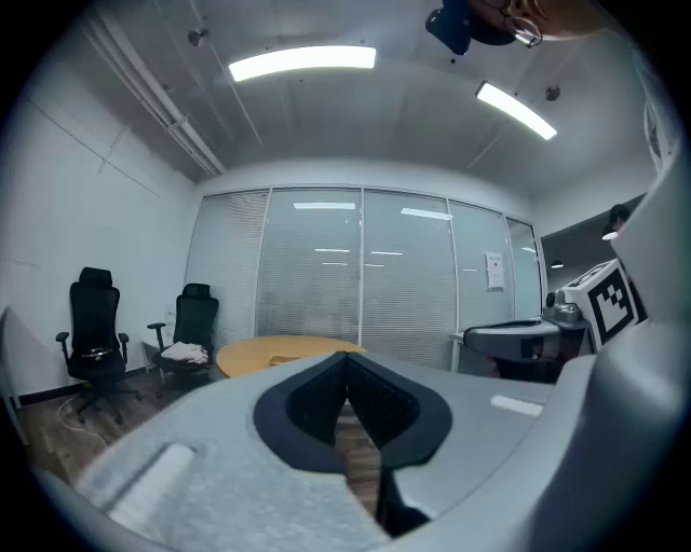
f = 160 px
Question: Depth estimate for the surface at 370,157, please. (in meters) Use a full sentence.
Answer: The range from the camera to the surface at 370,157 is 1.9 metres.

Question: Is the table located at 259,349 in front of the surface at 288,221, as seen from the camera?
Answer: yes

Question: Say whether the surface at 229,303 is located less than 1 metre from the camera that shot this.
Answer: no

